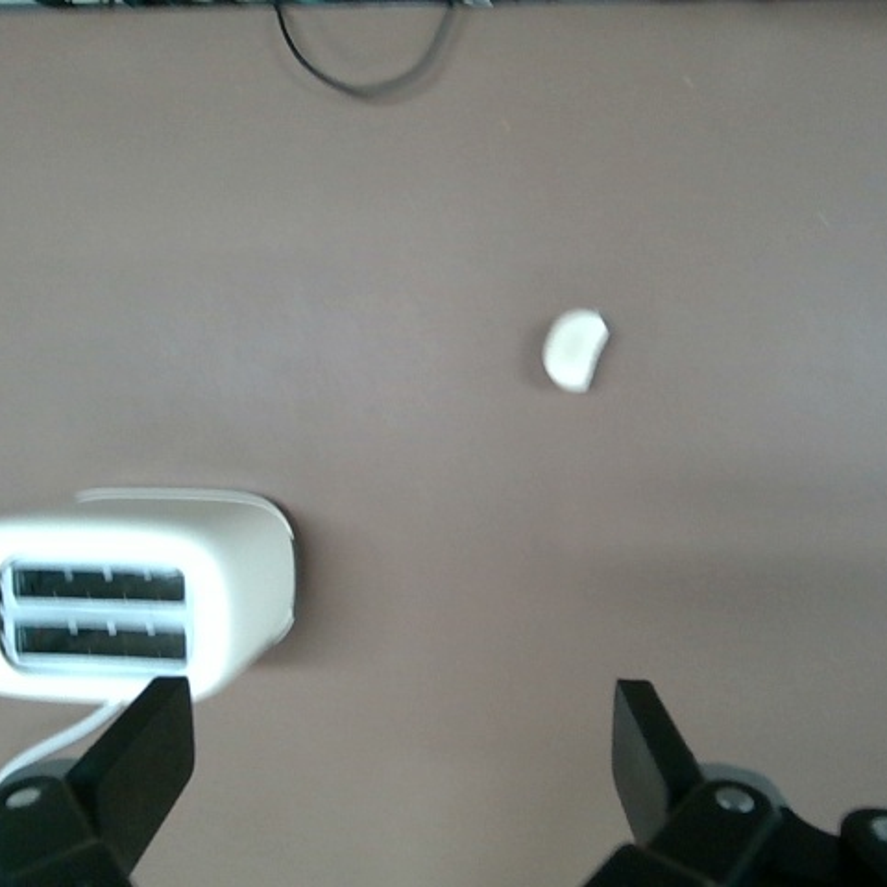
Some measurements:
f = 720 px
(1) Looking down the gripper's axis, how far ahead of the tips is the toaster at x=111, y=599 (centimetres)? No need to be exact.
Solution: Still 36 centimetres.
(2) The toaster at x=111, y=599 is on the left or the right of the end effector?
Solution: I'd say left.
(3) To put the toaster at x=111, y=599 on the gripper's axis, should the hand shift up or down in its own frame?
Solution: Move the gripper down.
